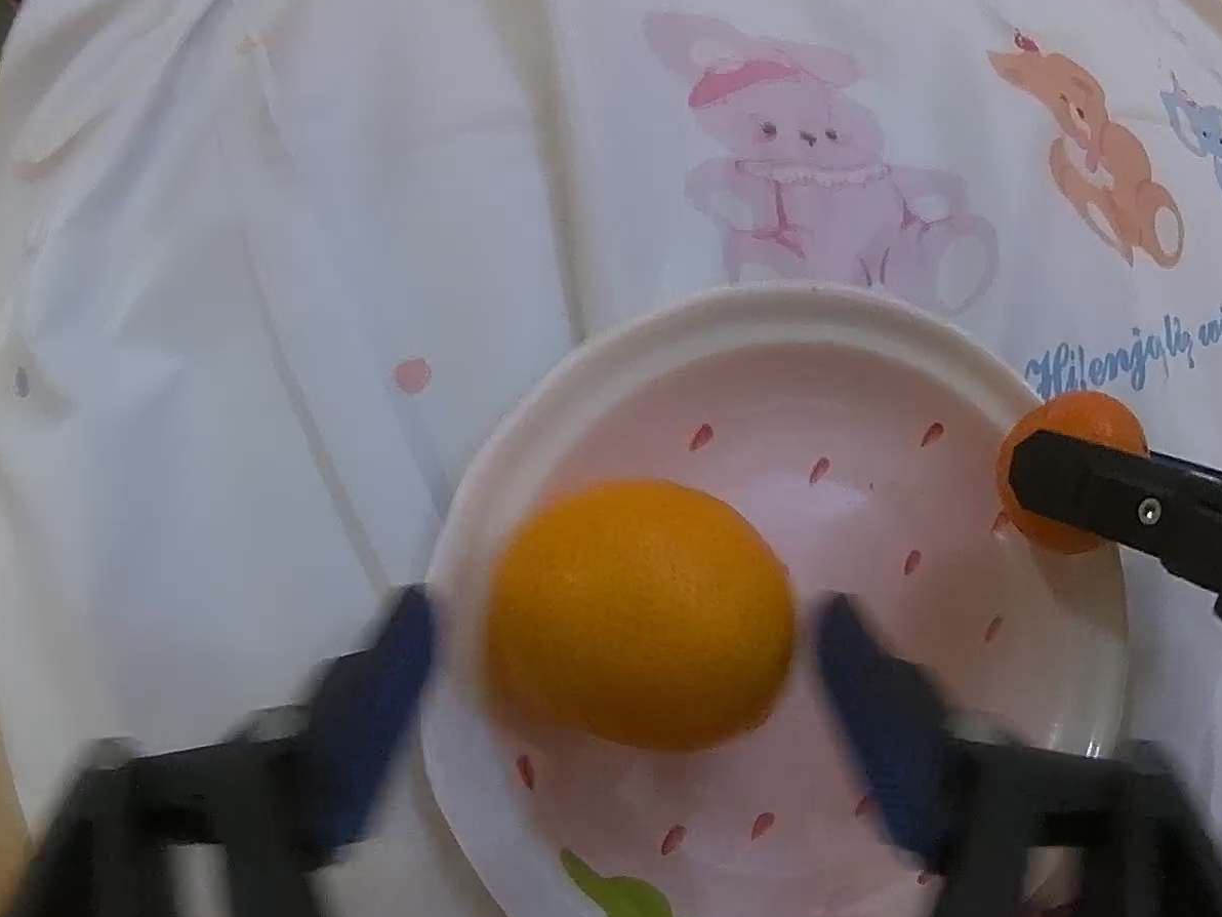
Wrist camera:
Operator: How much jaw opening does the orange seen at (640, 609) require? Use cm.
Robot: 6.1 cm
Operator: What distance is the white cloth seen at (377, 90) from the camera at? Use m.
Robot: 0.191 m
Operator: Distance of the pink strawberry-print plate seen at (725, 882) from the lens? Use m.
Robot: 0.135 m
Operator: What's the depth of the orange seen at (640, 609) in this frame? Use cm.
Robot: 10.8 cm
